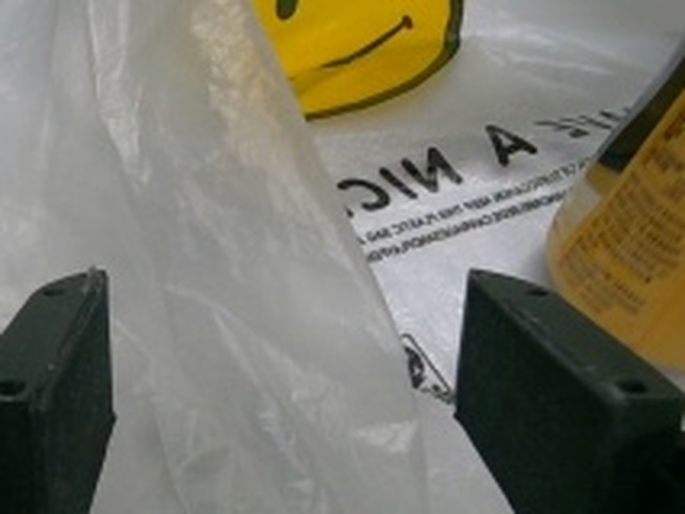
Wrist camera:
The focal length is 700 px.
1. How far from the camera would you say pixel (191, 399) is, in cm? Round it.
Around 15 centimeters.
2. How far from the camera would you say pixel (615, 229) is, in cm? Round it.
I'd estimate 17 centimeters.
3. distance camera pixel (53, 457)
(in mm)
Looks like 68 millimeters.
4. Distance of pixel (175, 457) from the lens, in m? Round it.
Depth: 0.14 meters.
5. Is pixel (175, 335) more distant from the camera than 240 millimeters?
no
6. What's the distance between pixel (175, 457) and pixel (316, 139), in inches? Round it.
Around 5 inches, point to point.
